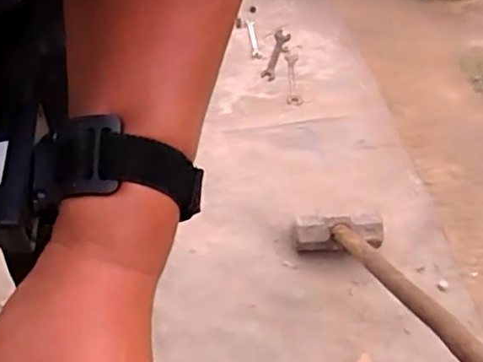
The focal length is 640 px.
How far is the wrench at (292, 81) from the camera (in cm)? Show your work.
Opposite edges: (291, 49), (295, 105)
Real span across the line of sight: about 12.4 cm
Apparent span = sqrt((295 - 291)^2 + (105 - 49)^2) = 56 px
Distance from the camera = focal length * real span / apparent span = 640 * 12.4 / 56 = 141.7 cm
